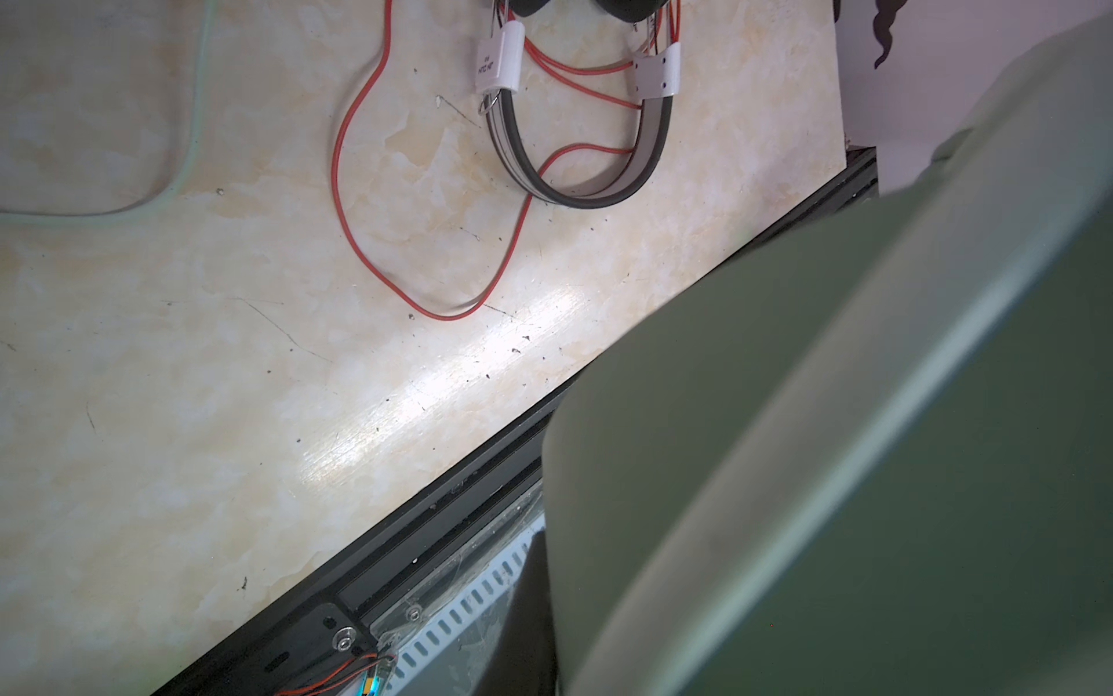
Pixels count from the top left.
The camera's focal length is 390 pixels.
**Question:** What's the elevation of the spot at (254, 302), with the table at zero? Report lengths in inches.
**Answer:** It's 0.0 in up.

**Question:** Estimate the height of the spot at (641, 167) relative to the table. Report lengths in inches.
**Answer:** It's 1.1 in up.

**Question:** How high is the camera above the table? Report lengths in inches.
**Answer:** It's 11.9 in up.

